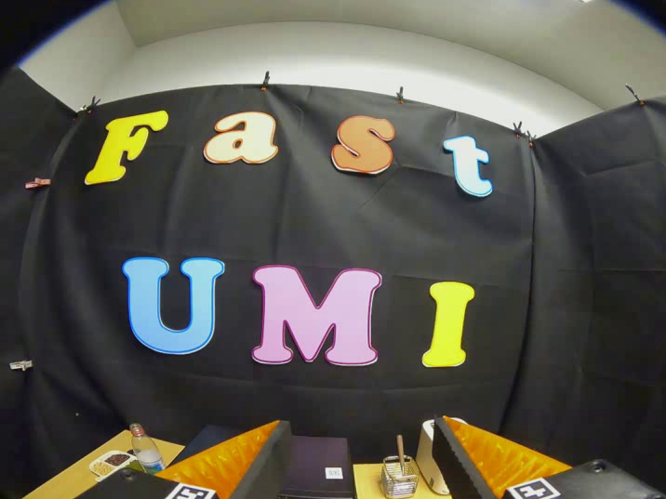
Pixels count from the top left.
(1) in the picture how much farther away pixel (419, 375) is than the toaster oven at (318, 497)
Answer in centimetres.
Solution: 48.3
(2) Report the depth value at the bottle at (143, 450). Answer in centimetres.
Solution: 40.0
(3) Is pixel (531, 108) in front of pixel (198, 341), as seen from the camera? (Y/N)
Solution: N
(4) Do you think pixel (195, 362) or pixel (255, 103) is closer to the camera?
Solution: pixel (195, 362)
